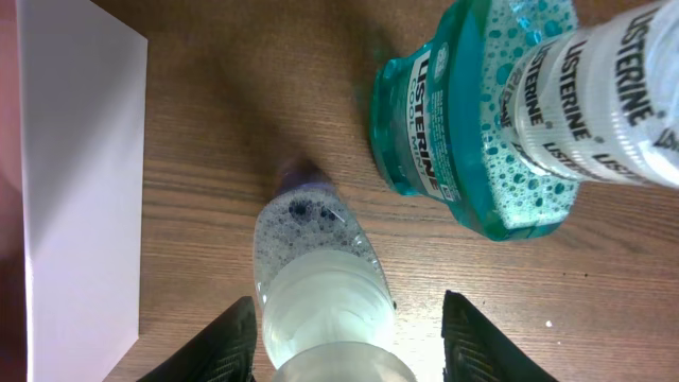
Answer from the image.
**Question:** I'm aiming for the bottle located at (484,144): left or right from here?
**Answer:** right

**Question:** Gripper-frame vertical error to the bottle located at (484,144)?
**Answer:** up: 1.7 in

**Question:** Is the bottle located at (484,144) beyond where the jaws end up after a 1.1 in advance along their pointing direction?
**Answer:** no

